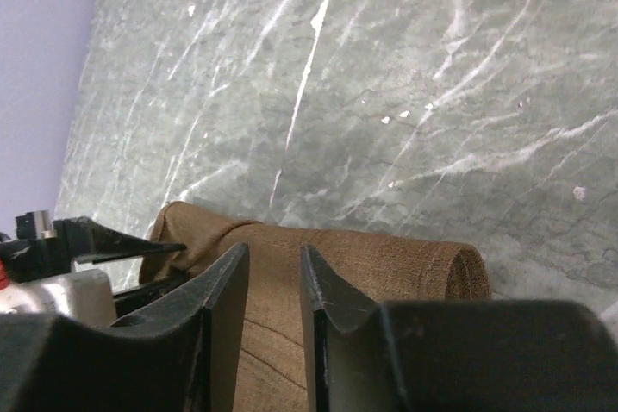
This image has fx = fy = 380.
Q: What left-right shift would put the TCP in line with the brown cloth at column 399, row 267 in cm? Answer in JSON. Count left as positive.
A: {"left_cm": -5.4}
